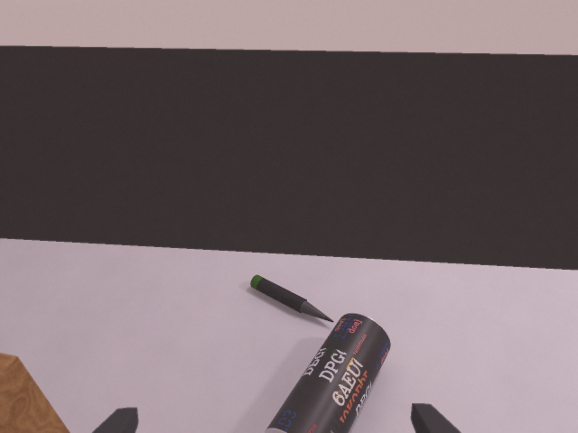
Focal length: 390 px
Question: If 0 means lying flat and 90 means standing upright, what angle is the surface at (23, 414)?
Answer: 90 deg

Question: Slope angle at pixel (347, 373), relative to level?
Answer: 21 deg

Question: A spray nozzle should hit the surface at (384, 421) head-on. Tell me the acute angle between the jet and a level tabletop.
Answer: 90 deg

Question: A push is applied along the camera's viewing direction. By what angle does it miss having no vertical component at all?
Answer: 36 deg

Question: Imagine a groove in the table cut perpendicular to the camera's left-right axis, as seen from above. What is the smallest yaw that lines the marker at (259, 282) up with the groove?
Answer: 55 deg

